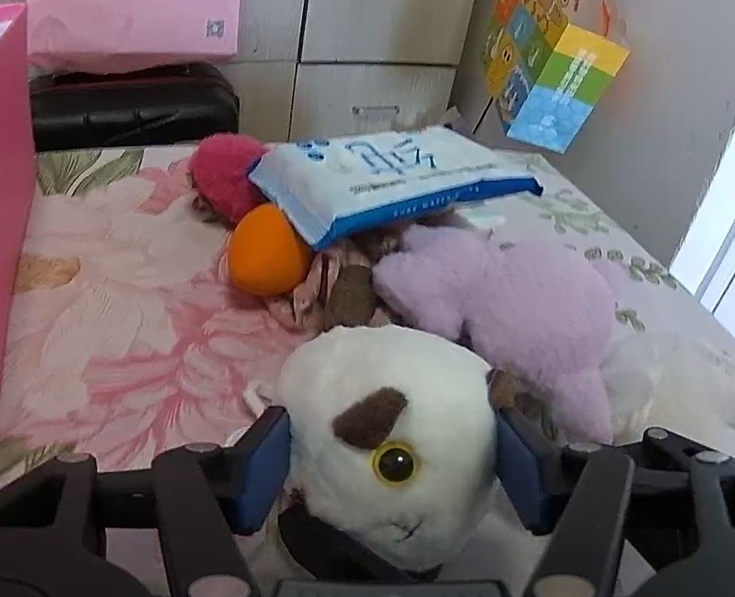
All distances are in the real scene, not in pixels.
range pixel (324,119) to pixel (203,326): 922mm
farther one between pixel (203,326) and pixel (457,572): Pixel (203,326)
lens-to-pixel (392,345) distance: 154mm
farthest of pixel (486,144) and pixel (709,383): Pixel (486,144)
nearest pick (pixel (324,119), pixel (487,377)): Pixel (487,377)
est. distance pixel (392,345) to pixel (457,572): 88mm
